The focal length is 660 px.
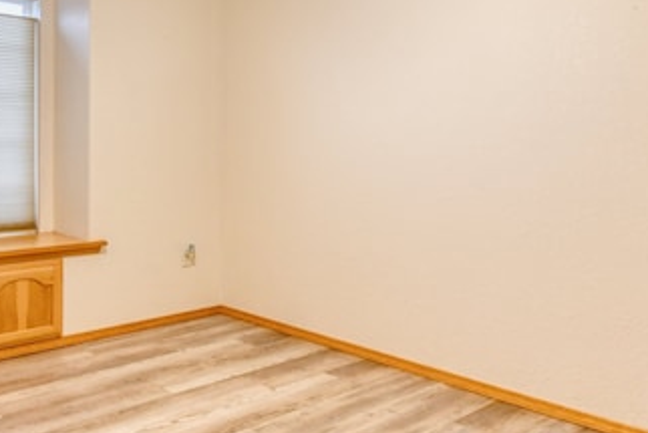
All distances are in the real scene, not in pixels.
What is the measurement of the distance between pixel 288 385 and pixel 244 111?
184 centimetres

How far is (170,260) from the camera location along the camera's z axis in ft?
13.8

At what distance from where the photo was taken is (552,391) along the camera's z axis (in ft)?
10.2

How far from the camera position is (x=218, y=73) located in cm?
439

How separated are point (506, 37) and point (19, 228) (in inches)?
116

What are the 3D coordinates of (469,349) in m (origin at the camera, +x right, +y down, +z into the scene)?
(0.66, 0.62, 3.36)

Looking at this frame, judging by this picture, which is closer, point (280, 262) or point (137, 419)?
point (137, 419)

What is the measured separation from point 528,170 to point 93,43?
244 cm

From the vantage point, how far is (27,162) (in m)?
3.88

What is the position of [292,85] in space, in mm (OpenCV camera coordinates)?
(-196, -794, 3988)

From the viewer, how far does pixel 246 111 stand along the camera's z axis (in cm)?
428

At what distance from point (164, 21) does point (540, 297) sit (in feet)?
8.70

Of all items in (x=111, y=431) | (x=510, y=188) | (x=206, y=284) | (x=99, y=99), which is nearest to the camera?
(x=111, y=431)

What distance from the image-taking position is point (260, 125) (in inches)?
166

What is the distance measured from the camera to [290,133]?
4.04m

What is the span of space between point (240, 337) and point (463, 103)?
1.87 m

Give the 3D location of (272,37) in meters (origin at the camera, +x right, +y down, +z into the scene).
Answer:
(-0.32, -1.12, 4.07)

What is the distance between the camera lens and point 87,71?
3.69 metres

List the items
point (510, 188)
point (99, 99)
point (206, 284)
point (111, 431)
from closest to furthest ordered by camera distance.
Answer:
point (111, 431) → point (510, 188) → point (99, 99) → point (206, 284)

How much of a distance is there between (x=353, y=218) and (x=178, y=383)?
1300 mm

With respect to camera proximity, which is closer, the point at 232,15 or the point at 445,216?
the point at 445,216

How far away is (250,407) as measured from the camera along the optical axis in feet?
9.77

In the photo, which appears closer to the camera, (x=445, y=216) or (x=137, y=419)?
(x=137, y=419)
